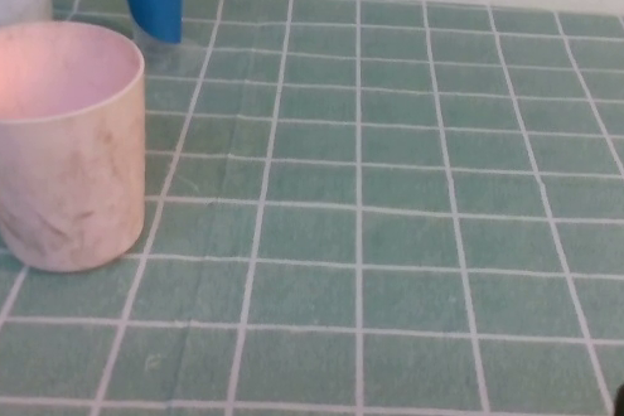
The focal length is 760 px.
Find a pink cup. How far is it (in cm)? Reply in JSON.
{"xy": [54, 141], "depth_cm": 27.2}
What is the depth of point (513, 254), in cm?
34.7
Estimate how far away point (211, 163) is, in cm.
37.6
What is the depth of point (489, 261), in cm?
34.2
